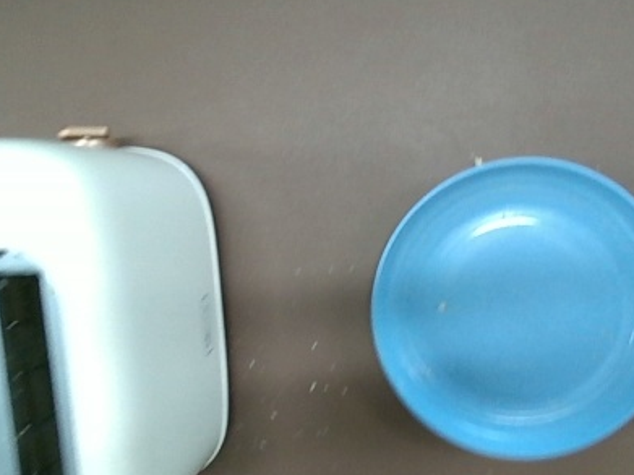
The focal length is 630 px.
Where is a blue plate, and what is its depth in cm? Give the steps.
Position in the image: (526, 308)
Edges: (526, 158), (526, 459)
Size in the image = 459 - 158 = 301 px
Actual size ≈ 19.9 cm
Distance = focal length · actual size / size in the image = 630 · 19.9 / 301 = 41.7 cm
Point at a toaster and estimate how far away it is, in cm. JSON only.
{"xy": [36, 287], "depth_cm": 31.2}
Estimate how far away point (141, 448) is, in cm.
31.1
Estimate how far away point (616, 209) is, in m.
0.401
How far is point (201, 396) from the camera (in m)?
0.389
